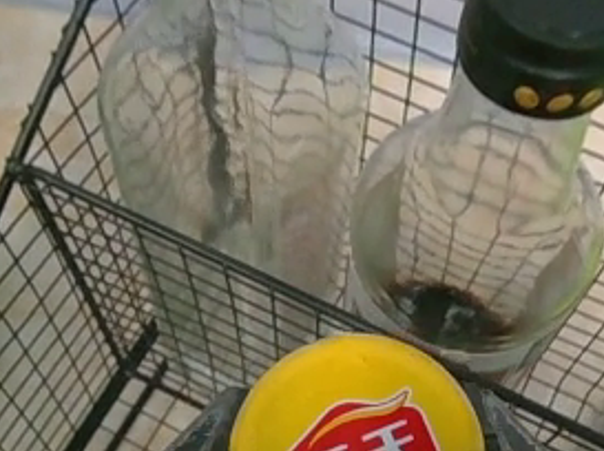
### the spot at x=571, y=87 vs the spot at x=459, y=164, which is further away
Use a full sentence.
Of the spot at x=571, y=87 and the spot at x=459, y=164, the camera is farther from the spot at x=459, y=164.

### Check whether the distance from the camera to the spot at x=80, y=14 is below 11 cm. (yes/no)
No

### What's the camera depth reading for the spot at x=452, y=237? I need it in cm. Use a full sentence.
By my estimate, the spot at x=452, y=237 is 20.3 cm from the camera.

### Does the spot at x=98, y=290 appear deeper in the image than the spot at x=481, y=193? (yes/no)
Yes

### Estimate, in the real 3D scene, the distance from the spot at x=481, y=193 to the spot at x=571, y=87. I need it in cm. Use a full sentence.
Going straight from the spot at x=481, y=193 to the spot at x=571, y=87 covers 4.9 cm.

